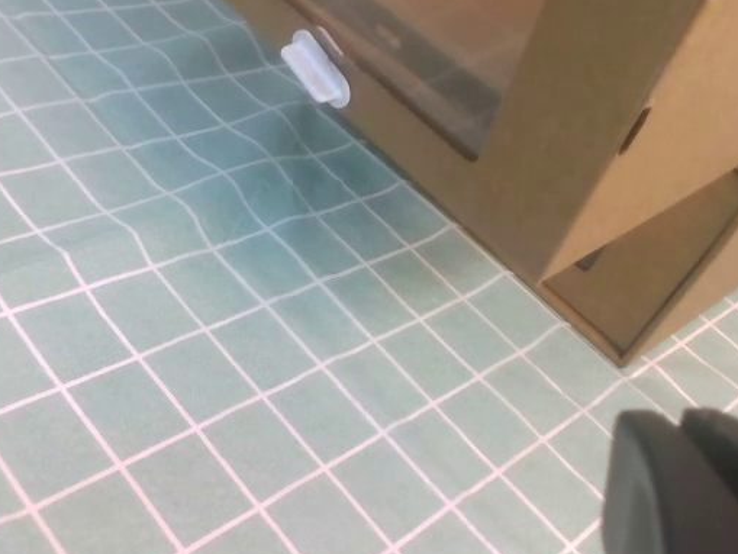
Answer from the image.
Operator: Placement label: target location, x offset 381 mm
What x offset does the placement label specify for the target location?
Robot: The label specifies an x offset of 381 mm.
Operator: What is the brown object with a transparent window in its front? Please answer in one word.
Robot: Box
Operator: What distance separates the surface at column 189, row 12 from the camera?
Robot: 0.665m
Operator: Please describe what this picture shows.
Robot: A brown cardboard structure with a clear window and a small white plastic piece stands on a greenish surface patterned with a pale grid, while part of a dark gripper appears at the lower right.
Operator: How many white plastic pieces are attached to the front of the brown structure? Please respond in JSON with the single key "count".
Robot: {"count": 1}
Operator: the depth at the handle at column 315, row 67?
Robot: 0.364m
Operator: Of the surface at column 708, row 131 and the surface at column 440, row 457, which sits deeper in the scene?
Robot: the surface at column 440, row 457
